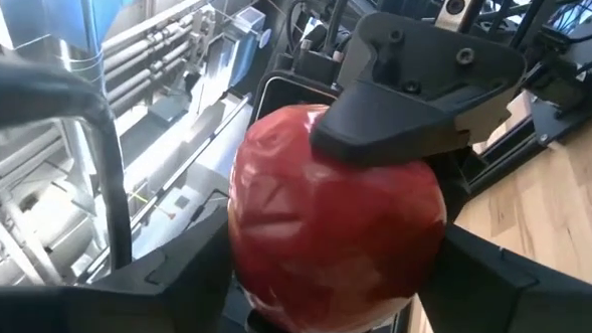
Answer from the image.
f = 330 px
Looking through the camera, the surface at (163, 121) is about 382.9cm away.
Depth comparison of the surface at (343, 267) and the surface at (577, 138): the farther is the surface at (577, 138).
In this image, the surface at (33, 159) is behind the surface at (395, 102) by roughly 261.0cm.
